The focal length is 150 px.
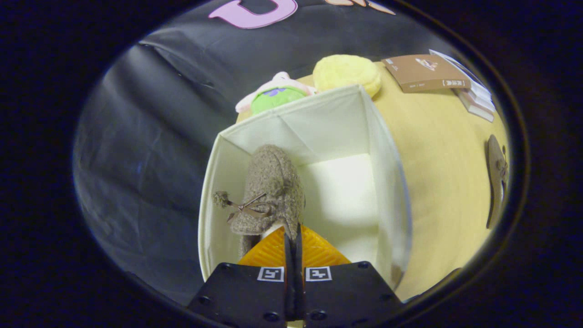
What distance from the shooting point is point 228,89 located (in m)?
0.534

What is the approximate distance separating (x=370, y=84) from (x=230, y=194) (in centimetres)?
33.5

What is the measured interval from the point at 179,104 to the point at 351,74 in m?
0.650

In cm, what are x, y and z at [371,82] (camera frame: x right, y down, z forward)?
(15.3, -20.0, 21.9)

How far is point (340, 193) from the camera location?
0.243m

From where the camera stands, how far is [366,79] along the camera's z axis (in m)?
0.217

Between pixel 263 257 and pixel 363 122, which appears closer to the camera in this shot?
pixel 263 257

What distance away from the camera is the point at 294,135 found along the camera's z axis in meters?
0.196

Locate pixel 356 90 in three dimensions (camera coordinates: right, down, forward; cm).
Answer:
(5.8, -8.6, 11.5)

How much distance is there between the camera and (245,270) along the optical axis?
0.061 metres

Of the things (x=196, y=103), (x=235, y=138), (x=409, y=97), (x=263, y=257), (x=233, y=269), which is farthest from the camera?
(x=196, y=103)

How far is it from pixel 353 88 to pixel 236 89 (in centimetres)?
63.3

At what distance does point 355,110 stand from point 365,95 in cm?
3.2

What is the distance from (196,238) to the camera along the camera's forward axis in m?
0.506

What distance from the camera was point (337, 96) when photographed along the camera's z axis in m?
0.126

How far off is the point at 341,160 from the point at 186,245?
740 millimetres

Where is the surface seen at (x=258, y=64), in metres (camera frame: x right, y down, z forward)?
(-0.150, -0.502, 0.458)

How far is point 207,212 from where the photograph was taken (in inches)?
5.56

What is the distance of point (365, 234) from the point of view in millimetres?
205

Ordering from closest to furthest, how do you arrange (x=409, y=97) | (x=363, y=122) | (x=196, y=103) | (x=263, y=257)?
(x=263, y=257) → (x=363, y=122) → (x=409, y=97) → (x=196, y=103)

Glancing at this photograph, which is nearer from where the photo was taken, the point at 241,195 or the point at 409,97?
the point at 241,195

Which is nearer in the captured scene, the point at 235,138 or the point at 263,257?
the point at 263,257

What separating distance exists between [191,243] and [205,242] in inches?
23.51
